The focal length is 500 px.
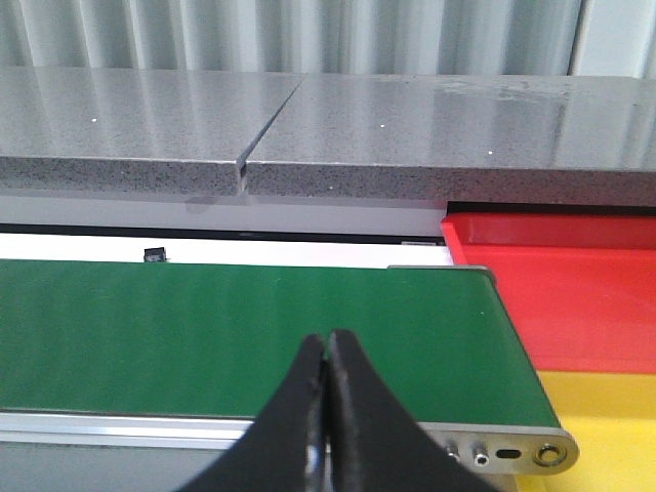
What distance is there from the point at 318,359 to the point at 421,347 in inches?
8.30

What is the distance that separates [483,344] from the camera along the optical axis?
0.981 ft

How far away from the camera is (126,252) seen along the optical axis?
0.549m

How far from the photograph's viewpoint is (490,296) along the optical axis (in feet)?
1.135

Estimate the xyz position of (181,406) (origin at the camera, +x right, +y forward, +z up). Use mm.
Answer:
(-72, 255, -87)

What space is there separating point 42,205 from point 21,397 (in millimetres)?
370

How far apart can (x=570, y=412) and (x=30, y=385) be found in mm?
326

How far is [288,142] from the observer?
585 millimetres

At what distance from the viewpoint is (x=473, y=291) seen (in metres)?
0.350

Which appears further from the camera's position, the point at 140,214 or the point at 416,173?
the point at 140,214

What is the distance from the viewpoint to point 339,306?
333 mm

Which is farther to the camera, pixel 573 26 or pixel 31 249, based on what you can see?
pixel 573 26

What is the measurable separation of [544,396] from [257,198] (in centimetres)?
37.0

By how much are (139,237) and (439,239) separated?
34.2 cm

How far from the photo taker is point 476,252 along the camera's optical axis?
1.773 ft

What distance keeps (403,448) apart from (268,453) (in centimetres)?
1.9

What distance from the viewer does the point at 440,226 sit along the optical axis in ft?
1.817

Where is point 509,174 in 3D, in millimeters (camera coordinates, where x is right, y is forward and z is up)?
(185, 506, 59)

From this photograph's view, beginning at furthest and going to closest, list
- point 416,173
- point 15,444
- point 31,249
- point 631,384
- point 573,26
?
point 573,26 > point 31,249 > point 416,173 > point 631,384 > point 15,444

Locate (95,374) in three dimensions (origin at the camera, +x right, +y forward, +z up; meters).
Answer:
(-0.124, 0.276, -0.076)

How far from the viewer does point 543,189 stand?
0.510 m

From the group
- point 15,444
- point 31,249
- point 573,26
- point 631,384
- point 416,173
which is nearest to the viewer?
point 15,444
